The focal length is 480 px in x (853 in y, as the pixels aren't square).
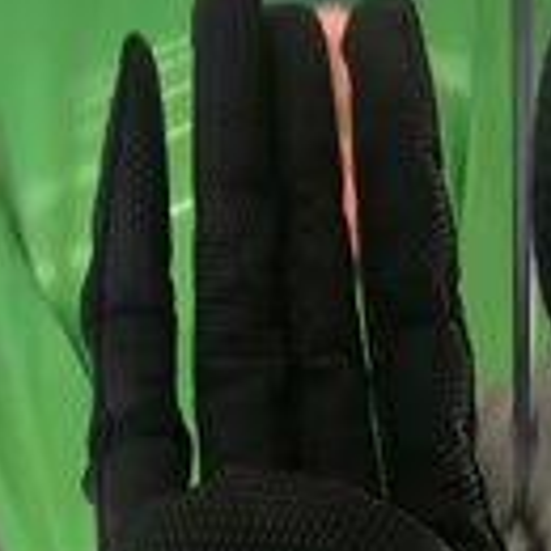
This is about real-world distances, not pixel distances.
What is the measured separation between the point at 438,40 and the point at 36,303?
3.600 ft

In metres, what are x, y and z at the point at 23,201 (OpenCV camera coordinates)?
(-0.635, -0.105, 1.192)

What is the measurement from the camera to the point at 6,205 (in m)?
1.192

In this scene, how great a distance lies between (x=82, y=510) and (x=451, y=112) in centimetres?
122.0

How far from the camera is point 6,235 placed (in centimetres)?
120.4

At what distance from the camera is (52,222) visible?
120.5 cm

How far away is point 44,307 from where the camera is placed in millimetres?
1243

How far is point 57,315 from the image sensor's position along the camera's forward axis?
1.248 metres

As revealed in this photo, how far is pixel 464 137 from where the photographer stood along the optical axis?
1.271 m

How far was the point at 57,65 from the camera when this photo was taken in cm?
114.2

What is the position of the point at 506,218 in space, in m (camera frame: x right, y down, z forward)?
(0.640, -0.089, 1.336)

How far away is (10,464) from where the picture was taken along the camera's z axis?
132.5 cm

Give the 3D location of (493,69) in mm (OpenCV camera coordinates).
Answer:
(549, -291, 1218)

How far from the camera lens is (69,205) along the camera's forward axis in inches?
47.15
